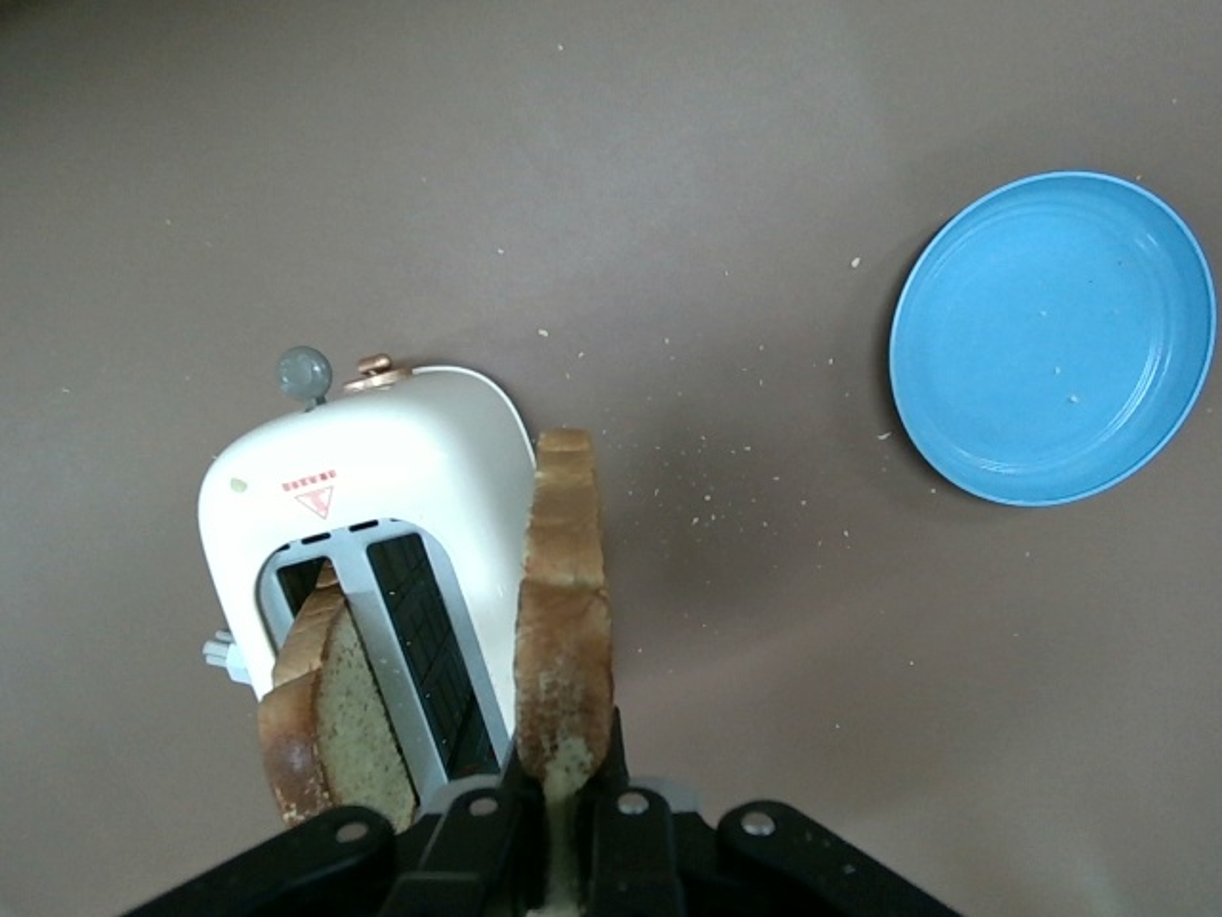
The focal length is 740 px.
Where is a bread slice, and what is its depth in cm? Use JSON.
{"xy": [329, 744], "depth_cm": 27.2}
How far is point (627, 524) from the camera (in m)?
0.483
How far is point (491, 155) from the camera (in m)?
0.436
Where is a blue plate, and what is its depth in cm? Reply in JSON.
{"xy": [1054, 325], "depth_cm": 45.5}
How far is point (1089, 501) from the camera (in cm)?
48.5
